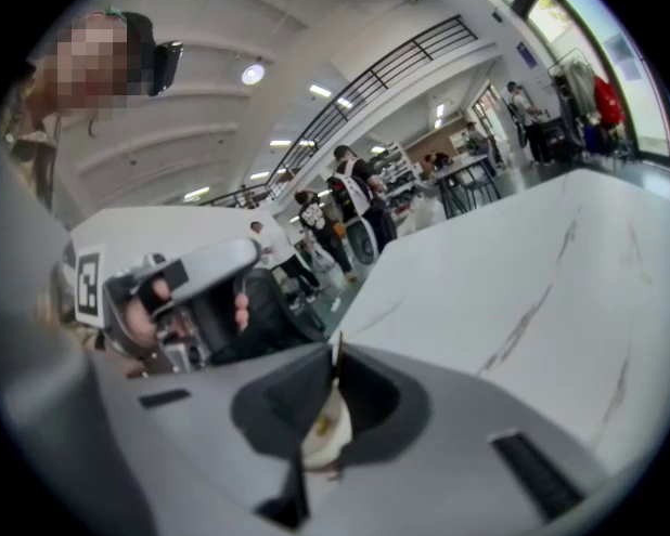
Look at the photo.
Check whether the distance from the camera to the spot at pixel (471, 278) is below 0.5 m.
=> Yep.
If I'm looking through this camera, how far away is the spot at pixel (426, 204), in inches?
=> Roughly 71.2 in.
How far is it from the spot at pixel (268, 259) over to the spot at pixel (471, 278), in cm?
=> Roughly 359.1 cm.
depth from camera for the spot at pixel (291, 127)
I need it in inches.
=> Roughly 205.6 in.
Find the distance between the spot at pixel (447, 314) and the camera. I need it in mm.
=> Roughly 194 mm.
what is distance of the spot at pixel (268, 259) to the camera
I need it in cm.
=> Roughly 339.1 cm.
